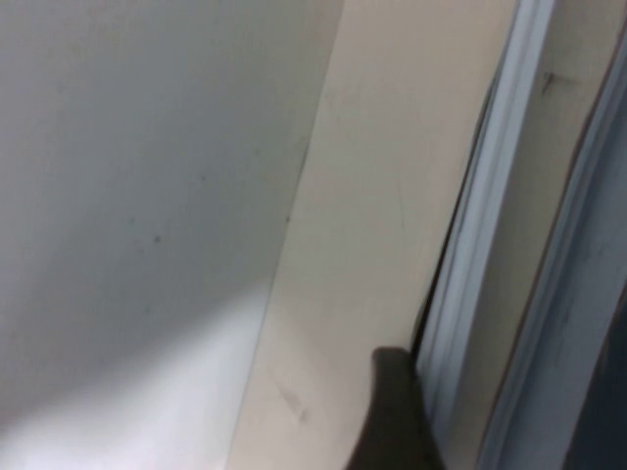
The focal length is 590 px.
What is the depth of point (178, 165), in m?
0.09
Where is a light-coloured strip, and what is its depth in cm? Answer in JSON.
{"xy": [489, 196], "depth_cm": 11.7}
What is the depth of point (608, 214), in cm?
13.1
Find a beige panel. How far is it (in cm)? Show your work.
Pixel: (362, 196)
Opposite edges: (292, 215), (439, 252)
Size in pixels = √((439 - 292)² + (252 - 215)²) = 152 px
Physical size ≈ 3.5 cm
Distance = focal length · physical size / size in pixels = 590 · 3.5 / 152 = 13.6 cm
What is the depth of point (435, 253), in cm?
12.2
